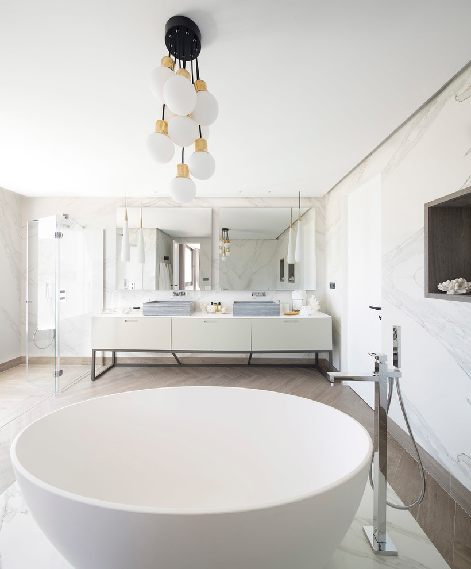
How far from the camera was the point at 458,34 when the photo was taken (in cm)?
140

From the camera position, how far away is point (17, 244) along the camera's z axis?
412cm

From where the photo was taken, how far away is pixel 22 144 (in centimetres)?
252

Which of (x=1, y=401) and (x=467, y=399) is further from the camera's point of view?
(x=1, y=401)

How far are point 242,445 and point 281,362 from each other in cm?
281

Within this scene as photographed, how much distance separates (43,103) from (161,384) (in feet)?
8.77

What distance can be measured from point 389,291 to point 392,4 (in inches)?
66.7

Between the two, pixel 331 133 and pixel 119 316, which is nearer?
pixel 331 133

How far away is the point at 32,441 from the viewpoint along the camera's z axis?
3.25 feet

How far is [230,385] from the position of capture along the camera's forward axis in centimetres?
337

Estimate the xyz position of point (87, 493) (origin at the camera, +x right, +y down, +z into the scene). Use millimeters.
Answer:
(-550, 778, 1160)

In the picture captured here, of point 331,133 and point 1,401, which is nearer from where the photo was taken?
point 331,133

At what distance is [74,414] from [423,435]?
77.4 inches

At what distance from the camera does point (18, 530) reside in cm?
97

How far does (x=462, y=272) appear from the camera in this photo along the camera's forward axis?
1564mm

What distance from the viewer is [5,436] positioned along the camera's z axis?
2.27 metres

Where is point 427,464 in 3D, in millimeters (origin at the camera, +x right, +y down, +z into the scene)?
(1162, 1089, 1893)

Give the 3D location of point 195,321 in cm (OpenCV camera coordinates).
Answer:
(-46, 43, 358)

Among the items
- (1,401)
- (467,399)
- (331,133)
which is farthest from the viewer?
(1,401)

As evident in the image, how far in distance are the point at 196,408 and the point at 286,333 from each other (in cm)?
225

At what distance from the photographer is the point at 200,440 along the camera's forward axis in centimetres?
142

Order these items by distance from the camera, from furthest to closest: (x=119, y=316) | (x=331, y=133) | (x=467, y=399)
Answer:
(x=119, y=316)
(x=331, y=133)
(x=467, y=399)

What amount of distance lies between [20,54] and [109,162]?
140 cm
